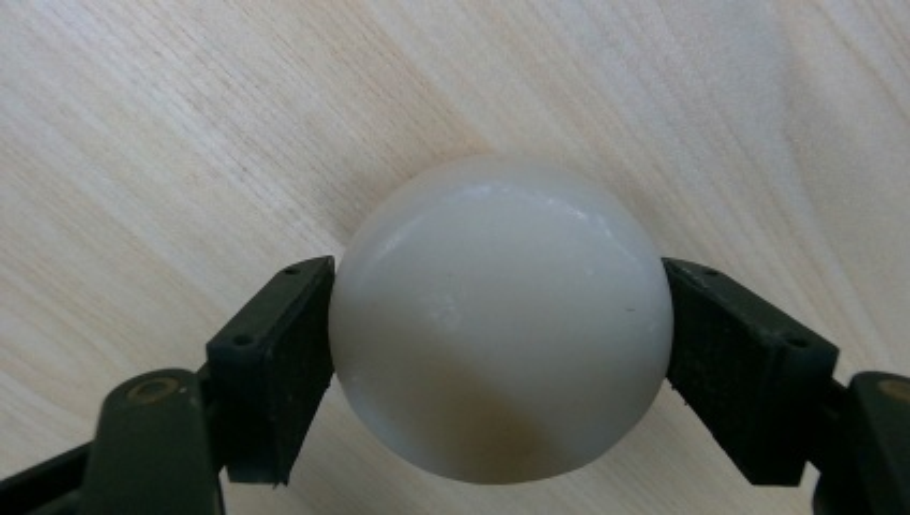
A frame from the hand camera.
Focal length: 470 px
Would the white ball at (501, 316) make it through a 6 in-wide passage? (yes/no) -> yes
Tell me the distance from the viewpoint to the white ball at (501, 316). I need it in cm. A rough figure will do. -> 8 cm
